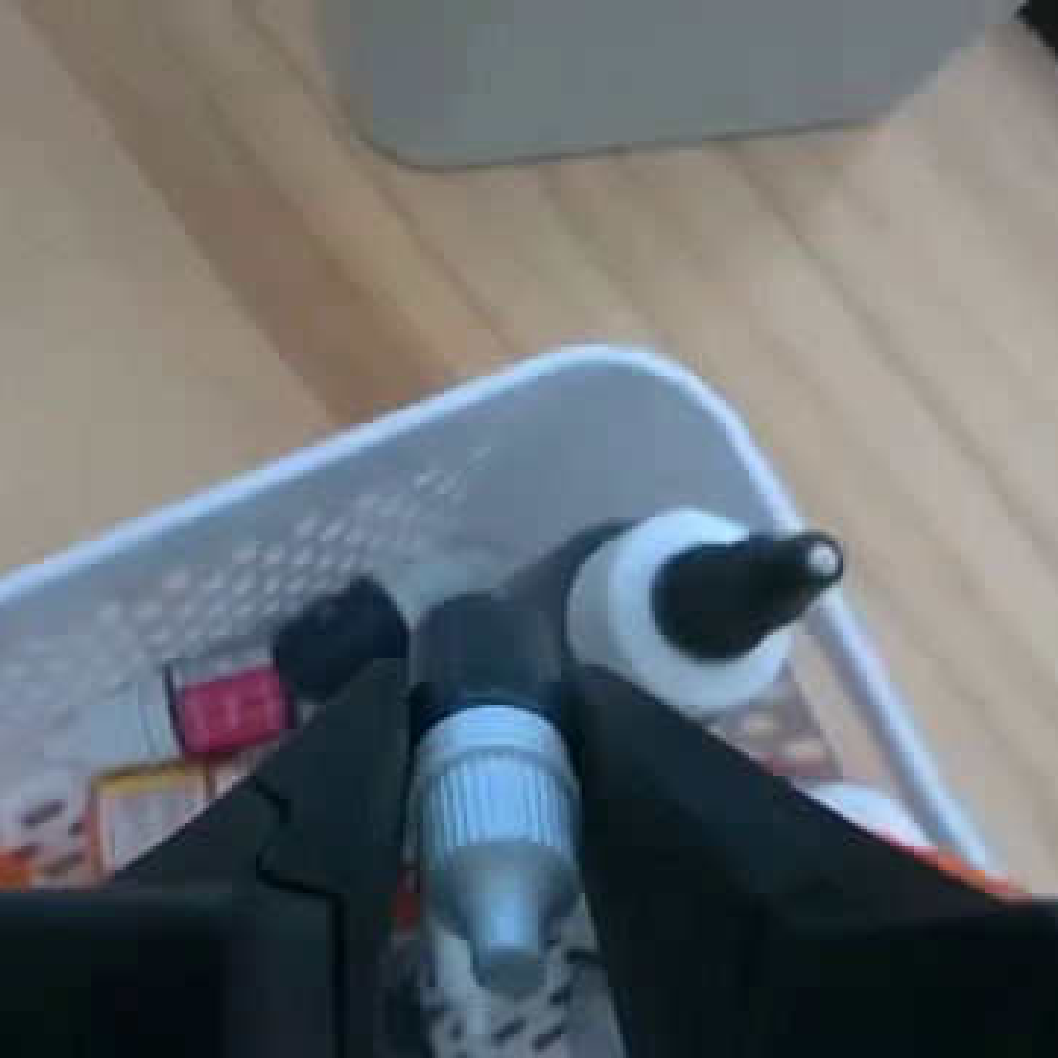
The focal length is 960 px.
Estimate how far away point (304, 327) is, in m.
0.237
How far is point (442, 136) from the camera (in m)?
0.240
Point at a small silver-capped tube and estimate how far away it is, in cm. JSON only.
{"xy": [489, 839], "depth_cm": 8.1}
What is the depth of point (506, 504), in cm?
18.4
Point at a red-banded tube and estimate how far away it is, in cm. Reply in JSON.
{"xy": [230, 706], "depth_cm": 18.1}
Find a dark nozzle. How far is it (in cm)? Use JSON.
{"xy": [700, 603], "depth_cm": 12.1}
